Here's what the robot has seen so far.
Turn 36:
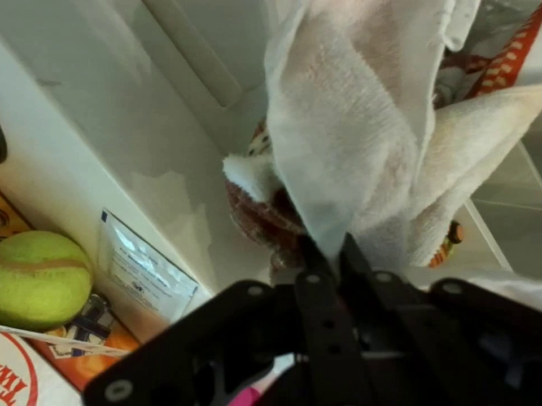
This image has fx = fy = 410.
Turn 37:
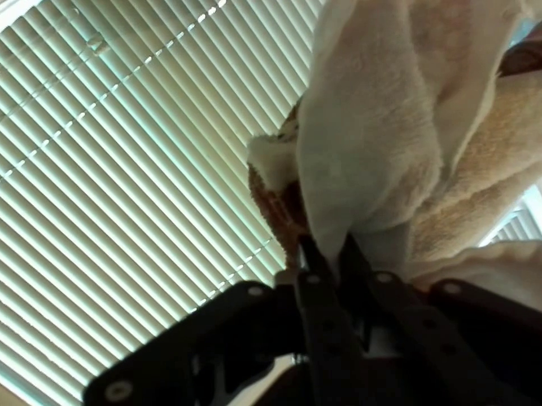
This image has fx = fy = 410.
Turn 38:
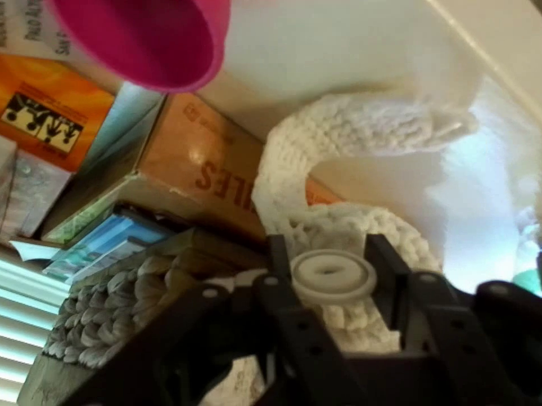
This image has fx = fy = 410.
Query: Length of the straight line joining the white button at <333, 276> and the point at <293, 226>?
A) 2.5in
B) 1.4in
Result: B)
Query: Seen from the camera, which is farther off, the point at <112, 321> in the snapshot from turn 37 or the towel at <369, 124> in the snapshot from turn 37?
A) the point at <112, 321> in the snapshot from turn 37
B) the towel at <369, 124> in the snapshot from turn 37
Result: A)
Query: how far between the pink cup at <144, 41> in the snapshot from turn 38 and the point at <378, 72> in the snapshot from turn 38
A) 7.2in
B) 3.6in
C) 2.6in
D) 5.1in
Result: B)
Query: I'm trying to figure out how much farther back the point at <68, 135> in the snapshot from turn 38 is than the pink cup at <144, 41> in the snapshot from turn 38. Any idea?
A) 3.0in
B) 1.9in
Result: B)
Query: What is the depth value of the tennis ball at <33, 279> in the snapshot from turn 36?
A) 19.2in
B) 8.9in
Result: B)
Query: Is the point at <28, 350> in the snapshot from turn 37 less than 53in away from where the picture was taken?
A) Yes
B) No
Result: A)
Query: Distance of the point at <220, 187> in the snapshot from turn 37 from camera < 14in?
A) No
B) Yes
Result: A)
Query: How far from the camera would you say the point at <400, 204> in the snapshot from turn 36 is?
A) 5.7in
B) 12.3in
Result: A)
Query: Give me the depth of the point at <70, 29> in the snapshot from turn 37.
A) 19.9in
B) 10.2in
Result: A)
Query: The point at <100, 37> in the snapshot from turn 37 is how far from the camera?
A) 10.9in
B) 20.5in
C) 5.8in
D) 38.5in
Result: B)
